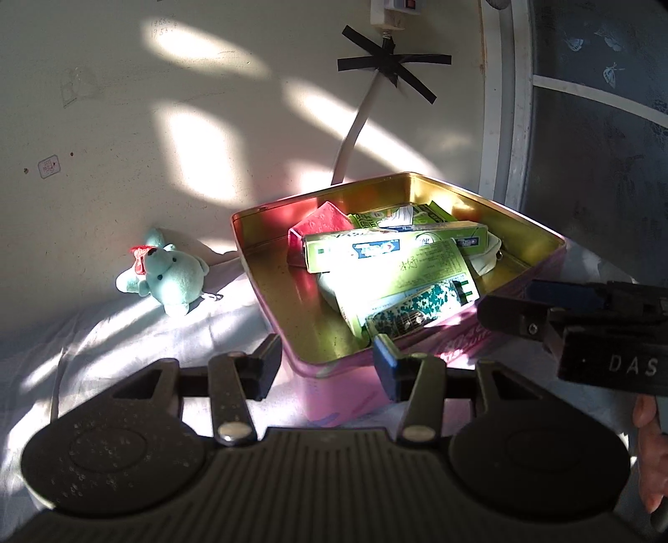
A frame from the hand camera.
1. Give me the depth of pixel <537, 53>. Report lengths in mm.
It's 382 mm away.
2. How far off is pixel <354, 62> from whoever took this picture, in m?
0.372 m, roughly.
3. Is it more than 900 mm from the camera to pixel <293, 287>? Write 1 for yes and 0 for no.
0
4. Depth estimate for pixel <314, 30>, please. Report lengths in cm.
32.8 cm from the camera.
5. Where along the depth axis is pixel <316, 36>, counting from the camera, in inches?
Around 13.1 in.
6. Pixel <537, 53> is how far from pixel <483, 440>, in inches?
roughly 26.4 in
